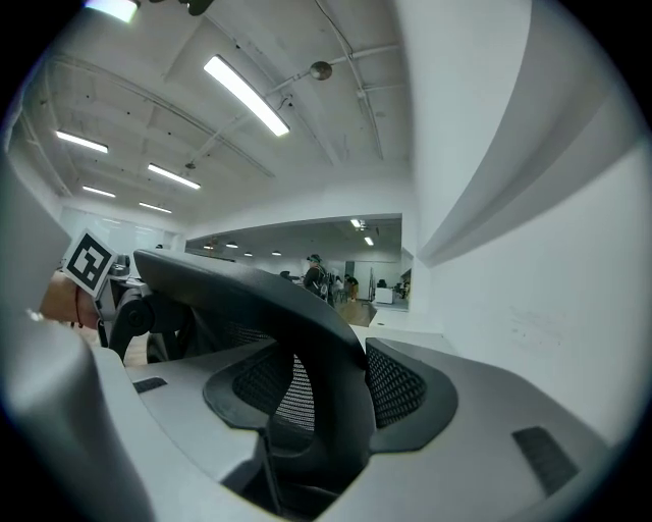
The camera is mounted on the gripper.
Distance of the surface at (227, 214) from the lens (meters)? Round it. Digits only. 3.81
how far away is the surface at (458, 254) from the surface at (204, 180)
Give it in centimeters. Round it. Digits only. 551
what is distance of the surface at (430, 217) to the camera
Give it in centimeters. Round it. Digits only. 100
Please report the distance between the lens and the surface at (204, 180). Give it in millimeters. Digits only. 3379
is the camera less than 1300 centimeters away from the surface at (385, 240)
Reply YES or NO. YES
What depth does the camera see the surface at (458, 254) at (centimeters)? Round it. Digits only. 81
